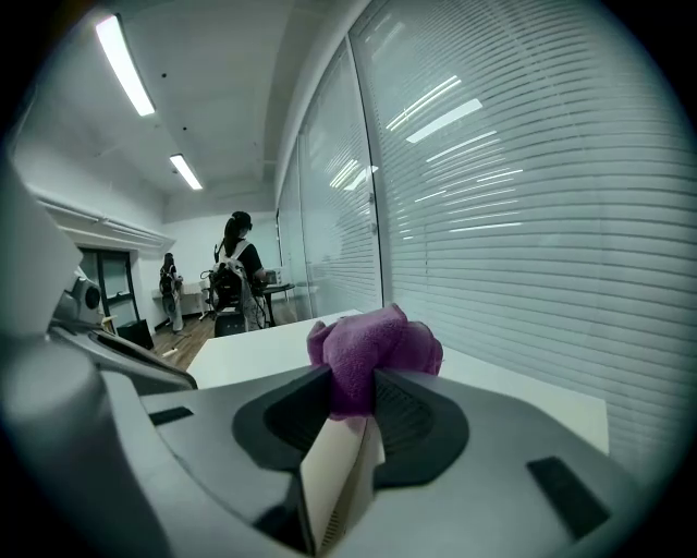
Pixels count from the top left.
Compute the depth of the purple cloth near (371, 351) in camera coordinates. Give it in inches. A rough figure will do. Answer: 4 inches
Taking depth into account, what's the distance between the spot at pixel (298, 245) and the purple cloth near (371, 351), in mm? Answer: 1765 millimetres
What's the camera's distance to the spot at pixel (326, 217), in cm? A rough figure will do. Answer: 95 centimetres
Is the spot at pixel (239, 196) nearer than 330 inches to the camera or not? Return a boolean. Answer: true
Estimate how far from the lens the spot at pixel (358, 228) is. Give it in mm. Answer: 648 millimetres
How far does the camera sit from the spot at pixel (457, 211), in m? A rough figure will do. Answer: 0.30 metres
